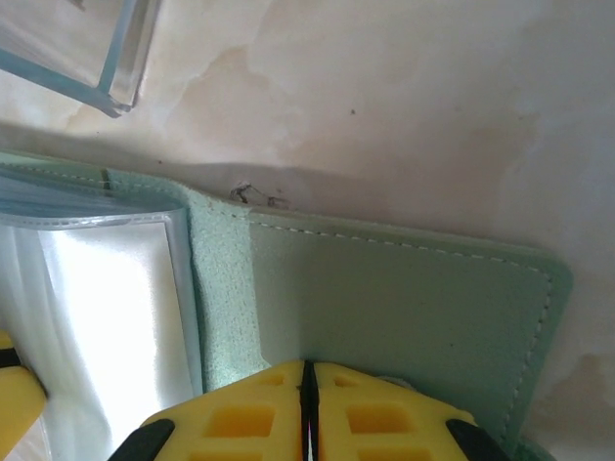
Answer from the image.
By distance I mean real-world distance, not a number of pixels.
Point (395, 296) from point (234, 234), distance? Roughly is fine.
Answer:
35 mm.
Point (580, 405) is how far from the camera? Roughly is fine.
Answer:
72 mm.
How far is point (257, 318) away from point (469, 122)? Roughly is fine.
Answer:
59 mm.
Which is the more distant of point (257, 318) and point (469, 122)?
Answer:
Point (257, 318).
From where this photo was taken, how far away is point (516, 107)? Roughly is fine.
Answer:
61 mm.
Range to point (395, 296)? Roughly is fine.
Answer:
74 mm.
